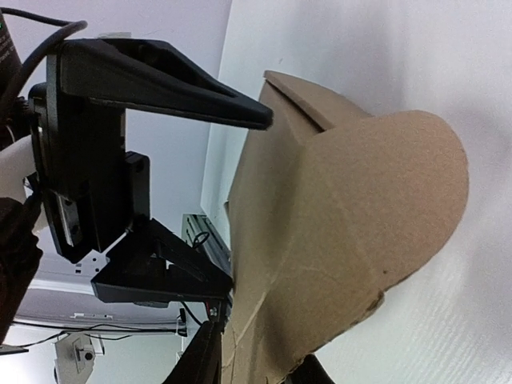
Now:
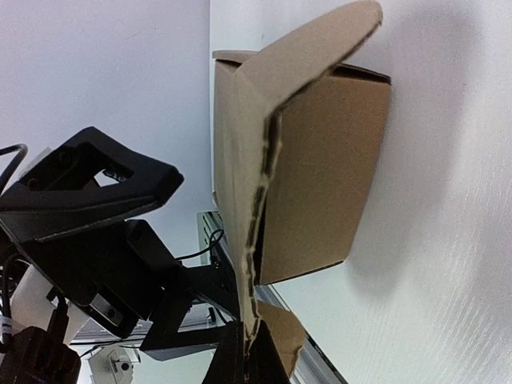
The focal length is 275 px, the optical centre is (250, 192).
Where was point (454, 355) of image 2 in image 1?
[421, 345]
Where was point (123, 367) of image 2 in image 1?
[86, 357]
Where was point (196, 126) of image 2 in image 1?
[195, 130]
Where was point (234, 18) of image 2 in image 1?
[252, 35]
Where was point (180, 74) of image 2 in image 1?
hidden
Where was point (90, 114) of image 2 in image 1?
hidden
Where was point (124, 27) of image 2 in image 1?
[143, 23]
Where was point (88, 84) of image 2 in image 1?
hidden
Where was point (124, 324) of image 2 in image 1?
moved
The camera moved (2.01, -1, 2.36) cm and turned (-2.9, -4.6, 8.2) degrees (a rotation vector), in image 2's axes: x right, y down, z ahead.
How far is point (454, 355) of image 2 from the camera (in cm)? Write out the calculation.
Same point in image 1: (421, 345)
Lens distortion: too large to triangulate
Estimated depth ≈ 8.1 cm
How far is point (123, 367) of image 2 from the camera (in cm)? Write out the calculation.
Same point in image 1: (86, 357)
Lens distortion: too large to triangulate
Estimated depth ≈ 66.9 cm
